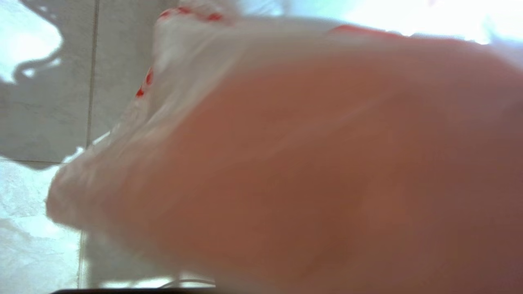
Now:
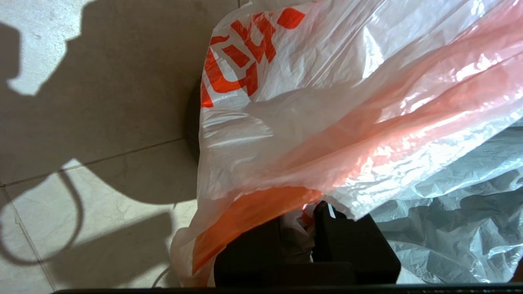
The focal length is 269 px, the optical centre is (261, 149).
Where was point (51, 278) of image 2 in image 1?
[82, 252]
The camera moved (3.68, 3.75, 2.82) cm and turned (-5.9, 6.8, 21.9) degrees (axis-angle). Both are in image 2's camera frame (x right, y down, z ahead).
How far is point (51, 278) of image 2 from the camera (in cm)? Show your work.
Same point in image 1: (82, 252)
Lens distortion: small
With the camera's turn undone = (82, 252) rotated by (5.9, -6.8, -21.9) degrees = (93, 295)
Disparity in x = 93 − 51 = 42 px
Pixels from centre = 93 − 261 = -168 px
Depth = (focal length × move right − pixels from centre × move ahead) ÷ disparity = (269 × 3.68 − (-168) × 2.82) ÷ 42 = (989.92 − (-473.76)) ÷ 42 = 1463.68 ÷ 42 = 34.8 cm
